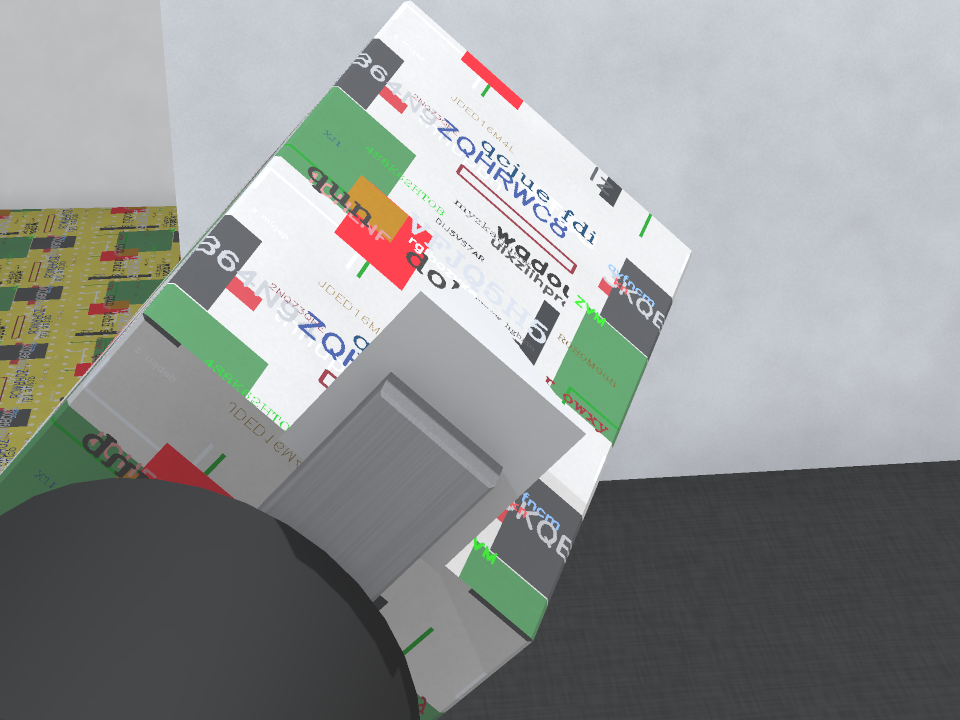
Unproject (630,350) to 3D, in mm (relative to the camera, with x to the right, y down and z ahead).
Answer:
(27, -2, 377)

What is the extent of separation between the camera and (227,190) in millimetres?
865

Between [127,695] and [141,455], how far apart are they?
0.275ft

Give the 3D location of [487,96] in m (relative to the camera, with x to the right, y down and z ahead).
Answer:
(0.001, -0.050, 0.400)

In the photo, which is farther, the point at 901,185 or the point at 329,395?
the point at 901,185

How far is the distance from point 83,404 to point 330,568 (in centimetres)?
6.0

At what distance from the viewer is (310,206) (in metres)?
0.342

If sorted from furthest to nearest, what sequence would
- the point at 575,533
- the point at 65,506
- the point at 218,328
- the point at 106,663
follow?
the point at 575,533, the point at 218,328, the point at 65,506, the point at 106,663

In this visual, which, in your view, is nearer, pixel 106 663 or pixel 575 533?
pixel 106 663

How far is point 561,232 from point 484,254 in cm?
2.6

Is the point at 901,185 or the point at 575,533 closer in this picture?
the point at 575,533

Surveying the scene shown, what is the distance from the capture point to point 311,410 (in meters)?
0.272

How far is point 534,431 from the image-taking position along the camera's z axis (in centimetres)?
26.6

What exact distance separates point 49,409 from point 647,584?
190.4cm

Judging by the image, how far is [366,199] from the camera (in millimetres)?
353

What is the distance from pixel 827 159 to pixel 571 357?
1.778ft

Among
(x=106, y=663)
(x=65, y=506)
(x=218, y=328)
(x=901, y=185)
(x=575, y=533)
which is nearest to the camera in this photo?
(x=106, y=663)

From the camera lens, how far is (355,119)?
1.200 ft

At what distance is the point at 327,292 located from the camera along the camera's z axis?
33.0cm

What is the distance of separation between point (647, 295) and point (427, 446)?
0.137 meters

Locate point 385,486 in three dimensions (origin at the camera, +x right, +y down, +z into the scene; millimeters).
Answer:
(-12, 16, 267)

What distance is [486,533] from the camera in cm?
31.9

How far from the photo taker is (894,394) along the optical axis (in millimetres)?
929
